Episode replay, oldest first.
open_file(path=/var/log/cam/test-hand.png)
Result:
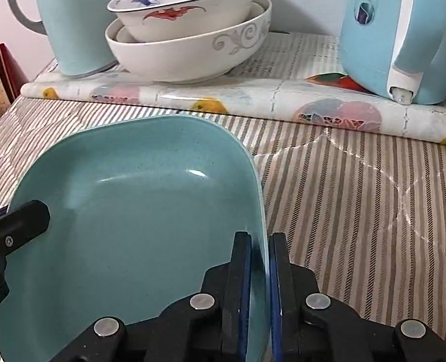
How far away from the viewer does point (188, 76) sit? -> 11.7in.
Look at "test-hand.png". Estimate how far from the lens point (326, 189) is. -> 9.5in.
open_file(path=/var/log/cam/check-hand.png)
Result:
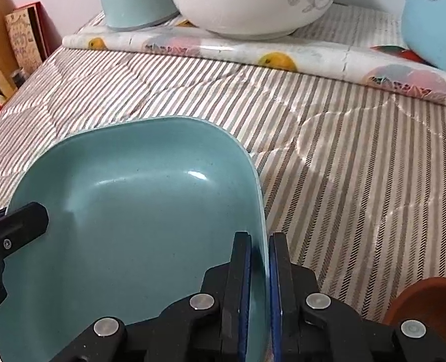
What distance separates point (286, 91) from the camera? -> 10.6in.
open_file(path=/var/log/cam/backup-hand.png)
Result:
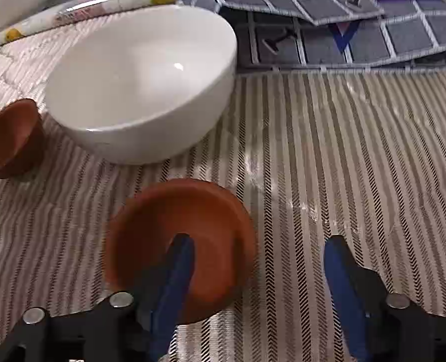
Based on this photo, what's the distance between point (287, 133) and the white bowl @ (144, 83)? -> 4.3in.
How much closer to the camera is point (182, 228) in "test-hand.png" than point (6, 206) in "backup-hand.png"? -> 1.7in.
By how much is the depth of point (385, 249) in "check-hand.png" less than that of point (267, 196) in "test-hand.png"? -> 2.7in.
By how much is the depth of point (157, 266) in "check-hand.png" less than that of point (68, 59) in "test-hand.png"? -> 9.3in.
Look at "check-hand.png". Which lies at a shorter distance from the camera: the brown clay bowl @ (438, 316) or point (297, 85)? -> The brown clay bowl @ (438, 316).
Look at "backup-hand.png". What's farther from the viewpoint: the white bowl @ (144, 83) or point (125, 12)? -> Point (125, 12).
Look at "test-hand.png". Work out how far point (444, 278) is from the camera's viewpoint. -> 6.9in.
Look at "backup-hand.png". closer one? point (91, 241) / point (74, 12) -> Point (91, 241).
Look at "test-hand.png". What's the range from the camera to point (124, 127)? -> 6.3in.
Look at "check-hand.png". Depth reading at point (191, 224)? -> 6.0in.
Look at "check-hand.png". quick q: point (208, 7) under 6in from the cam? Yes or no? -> No.
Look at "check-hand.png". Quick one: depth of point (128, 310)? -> 5.5in.
